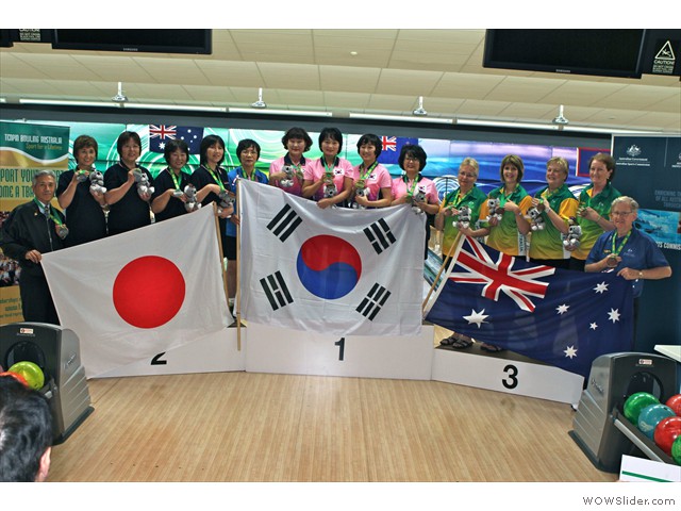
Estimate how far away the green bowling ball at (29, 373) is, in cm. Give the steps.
Edge pixels: (12, 365), (43, 387)
Actual size ~ 21.4 cm
Size in the image = sqrt((43 - 12)**2 + (387 - 365)**2) = 38 px
Focal length ~ 530 px
Depth = focal length * actual size / size in the image = 530 * 21.4 / 38 = 298.5 cm
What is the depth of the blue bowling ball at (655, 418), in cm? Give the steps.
Edge pixels: (666, 405), (641, 431)
Actual size ~ 18.3 cm
Size in the image = sqrt((666 - 641)**2 + (431 - 405)**2) = 36 px
Depth = focal length * actual size / size in the image = 530 * 18.3 / 36 = 269.4 cm
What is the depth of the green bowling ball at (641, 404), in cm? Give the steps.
Edge pixels: (626, 418), (653, 395)
Actual size ~ 19.7 cm
Size in the image = sqrt((653 - 626)**2 + (418 - 395)**2) = 35 px
Depth = focal length * actual size / size in the image = 530 * 19.7 / 35 = 298.3 cm
